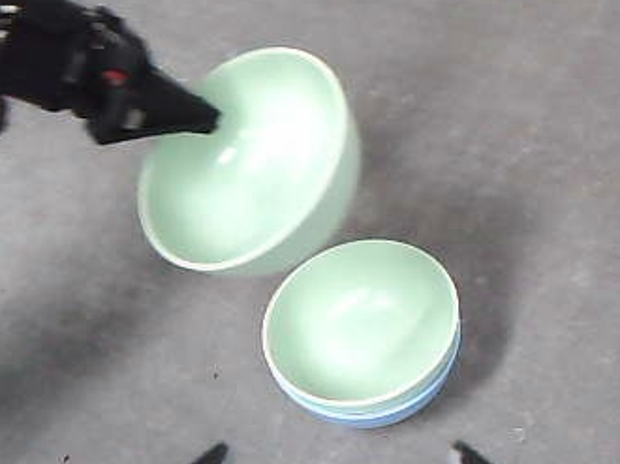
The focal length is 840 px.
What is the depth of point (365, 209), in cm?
70.5
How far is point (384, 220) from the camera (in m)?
0.696
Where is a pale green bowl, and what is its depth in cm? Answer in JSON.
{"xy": [241, 200], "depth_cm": 56.7}
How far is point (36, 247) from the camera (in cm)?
73.4
